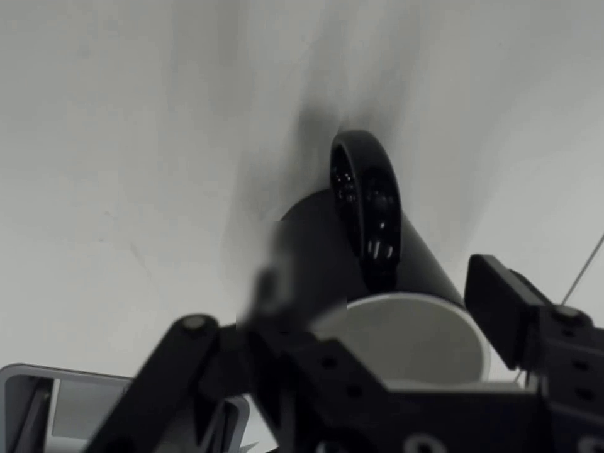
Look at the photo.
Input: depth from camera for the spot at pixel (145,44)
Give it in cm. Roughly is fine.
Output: It's about 21 centimetres away.
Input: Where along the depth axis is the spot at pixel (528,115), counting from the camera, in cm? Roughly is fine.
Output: The spot at pixel (528,115) sits about 23 centimetres away.
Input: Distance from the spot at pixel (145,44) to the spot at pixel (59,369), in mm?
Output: Just about 199 millimetres.
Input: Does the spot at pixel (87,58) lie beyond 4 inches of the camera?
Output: Yep.
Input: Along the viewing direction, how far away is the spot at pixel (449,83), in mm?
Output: About 224 millimetres from the camera.
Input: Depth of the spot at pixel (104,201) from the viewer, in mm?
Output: I'd say 240 millimetres.
